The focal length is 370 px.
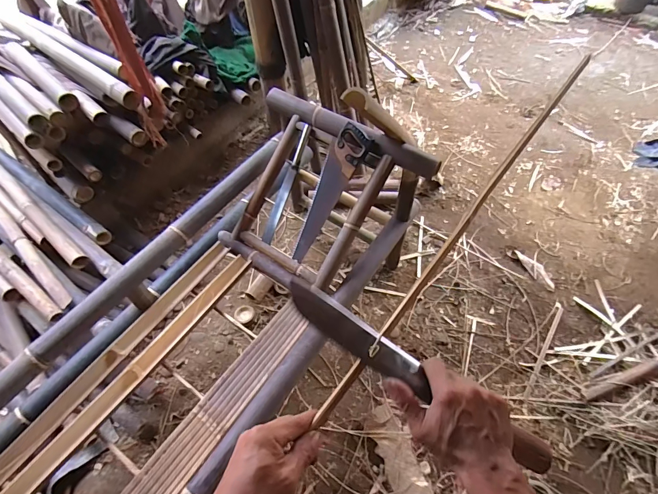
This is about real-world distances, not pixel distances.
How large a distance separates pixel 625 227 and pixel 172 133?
6.841 feet

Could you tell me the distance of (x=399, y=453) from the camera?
1.17m

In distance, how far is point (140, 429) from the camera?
1.22m

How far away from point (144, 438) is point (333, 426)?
2.048 ft

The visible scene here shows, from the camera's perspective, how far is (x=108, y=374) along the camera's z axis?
102.6cm

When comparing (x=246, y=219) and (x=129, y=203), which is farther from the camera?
(x=129, y=203)

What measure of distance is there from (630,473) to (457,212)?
1090 millimetres

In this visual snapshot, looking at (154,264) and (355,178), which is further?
(355,178)

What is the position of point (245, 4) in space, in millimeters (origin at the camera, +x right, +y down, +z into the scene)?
(-331, -964, 1468)

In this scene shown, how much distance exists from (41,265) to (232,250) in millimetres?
650

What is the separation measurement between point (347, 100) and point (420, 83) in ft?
5.33

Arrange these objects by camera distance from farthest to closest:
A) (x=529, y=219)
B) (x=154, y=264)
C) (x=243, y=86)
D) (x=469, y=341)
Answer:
(x=243, y=86) → (x=529, y=219) → (x=469, y=341) → (x=154, y=264)

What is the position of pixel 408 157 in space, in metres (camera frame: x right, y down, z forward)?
(0.242, -0.274, 1.129)

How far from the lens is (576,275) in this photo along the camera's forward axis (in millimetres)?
1518

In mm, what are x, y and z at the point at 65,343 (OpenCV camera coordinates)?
(-689, 251, 966)

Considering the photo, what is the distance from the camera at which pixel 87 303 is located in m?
0.99

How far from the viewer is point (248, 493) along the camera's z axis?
31.1cm

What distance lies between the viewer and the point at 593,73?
89.35 inches

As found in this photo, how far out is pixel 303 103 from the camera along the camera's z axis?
1.26 metres

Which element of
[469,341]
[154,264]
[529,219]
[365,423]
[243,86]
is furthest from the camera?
[243,86]

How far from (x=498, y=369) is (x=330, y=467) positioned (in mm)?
684

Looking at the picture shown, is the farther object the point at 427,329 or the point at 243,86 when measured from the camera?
the point at 243,86

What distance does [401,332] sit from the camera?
141.0cm
